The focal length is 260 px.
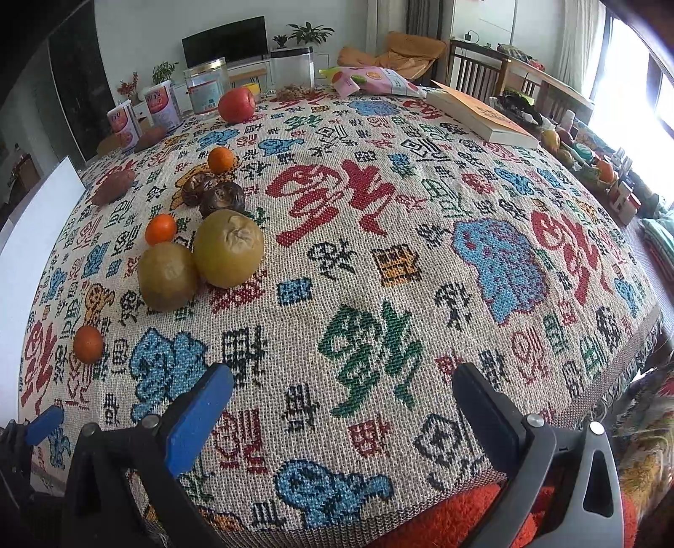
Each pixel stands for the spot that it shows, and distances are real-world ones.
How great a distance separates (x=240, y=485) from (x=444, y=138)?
0.43 meters

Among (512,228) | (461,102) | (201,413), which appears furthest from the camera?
(461,102)

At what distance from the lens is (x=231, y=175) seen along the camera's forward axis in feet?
0.83

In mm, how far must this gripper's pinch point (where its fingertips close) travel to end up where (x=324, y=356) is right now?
21

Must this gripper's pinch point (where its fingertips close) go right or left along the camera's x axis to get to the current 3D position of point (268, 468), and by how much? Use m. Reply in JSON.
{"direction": "left", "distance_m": 0.040}

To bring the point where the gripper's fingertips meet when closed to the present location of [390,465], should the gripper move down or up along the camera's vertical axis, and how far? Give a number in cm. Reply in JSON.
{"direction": "down", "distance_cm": 5.6}

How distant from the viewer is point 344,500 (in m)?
0.10

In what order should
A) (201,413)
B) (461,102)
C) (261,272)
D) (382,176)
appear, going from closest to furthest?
(201,413)
(261,272)
(382,176)
(461,102)

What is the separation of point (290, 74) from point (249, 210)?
0.38 m

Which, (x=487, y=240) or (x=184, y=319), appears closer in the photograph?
(x=184, y=319)

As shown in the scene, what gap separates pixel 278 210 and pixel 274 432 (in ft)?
0.57

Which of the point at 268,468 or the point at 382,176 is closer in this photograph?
the point at 268,468

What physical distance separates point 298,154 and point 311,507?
1.040 ft

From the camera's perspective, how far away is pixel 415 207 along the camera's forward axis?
0.21 meters

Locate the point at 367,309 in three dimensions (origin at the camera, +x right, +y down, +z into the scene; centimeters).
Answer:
(1.7, 1.2, 16.2)

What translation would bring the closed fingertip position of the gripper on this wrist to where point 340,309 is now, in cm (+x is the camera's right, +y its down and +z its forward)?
(-0.1, -2.5, 3.5)

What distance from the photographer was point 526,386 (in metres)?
0.13

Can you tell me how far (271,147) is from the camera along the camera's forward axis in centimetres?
28.9

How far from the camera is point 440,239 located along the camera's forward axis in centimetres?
19.6

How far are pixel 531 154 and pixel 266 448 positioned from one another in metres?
0.53

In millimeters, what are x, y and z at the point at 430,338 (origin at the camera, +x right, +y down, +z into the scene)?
(55, 30, 152)

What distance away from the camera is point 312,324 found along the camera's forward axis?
15.9 centimetres

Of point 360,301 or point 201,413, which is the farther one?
point 360,301

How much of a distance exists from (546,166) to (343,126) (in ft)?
1.13

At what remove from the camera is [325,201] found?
0.729 feet

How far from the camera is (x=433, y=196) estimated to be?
22.8cm

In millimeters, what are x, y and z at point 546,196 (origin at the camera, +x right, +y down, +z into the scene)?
(269, -123, 243)
